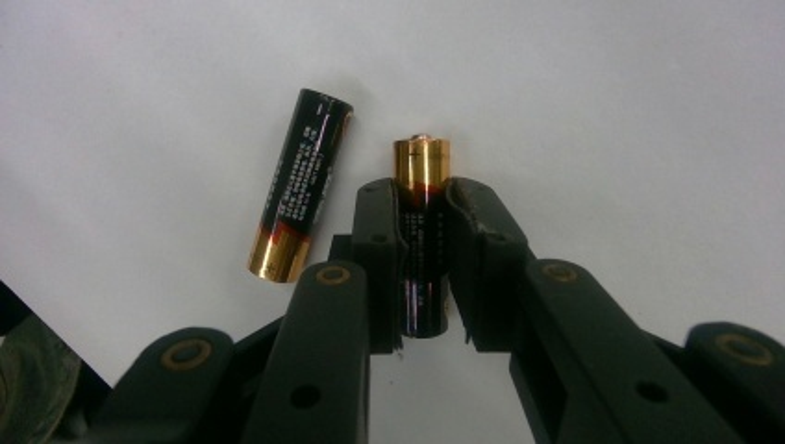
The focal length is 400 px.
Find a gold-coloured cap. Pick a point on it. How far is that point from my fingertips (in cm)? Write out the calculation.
Where the fingertips would meet: at (423, 245), depth ≈ 11.2 cm
Gold-coloured cap: at (421, 152), depth ≈ 9.0 cm
Forward = object depth - fingertip depth = 9.0 - 11.2 = -2.2 cm
Right of the fingertips ≈ -0.2 cm
Down from the fingertips ≈ -2.2 cm
Straight-line distance = √(forward² + right² + down²) = √((-2.2)² + (-0.2)² + (-2.2)²) = 3.1 cm
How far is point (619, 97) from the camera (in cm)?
10.1
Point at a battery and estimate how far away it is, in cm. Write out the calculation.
Pixel: (323, 113)
Edges: (269, 280), (328, 97)
Size in the image = √((328 - 269)² + (280 - 97)²) = 192 px
True size ≈ 5.0 cm
Distance from the camera = focal length × true size / size in the image = 400 × 5.0 / 192 = 10.4 cm
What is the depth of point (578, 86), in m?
0.102
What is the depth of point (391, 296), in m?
0.076
